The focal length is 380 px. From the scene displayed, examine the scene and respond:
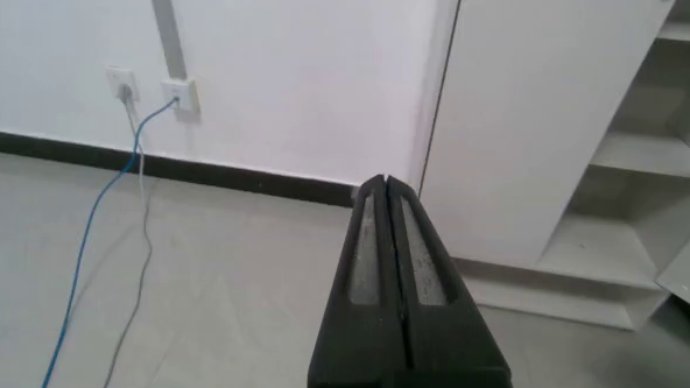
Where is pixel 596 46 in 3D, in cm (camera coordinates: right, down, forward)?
(26.8, -15.8, 40.2)

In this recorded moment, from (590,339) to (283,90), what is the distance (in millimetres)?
718

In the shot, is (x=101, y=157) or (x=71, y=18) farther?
(x=101, y=157)

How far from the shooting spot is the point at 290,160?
32.20 inches

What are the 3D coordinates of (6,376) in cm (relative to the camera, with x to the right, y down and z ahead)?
(-52.0, 28.1, 57.9)

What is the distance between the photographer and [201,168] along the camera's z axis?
859 millimetres

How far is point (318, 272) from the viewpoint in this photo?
72.7 cm

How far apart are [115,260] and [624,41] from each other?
0.86m

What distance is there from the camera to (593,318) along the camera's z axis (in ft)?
2.19

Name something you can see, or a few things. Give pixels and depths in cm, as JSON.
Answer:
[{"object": "floor", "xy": [216, 305], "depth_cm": 67.0}]

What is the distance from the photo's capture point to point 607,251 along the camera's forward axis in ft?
2.03

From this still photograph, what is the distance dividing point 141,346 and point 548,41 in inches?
28.33

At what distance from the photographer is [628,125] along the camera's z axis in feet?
2.02

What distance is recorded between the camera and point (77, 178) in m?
0.89

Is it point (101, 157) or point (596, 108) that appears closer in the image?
point (596, 108)

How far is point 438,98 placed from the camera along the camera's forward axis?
0.47m

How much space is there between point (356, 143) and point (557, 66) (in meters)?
0.41

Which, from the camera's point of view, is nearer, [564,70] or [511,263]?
[564,70]
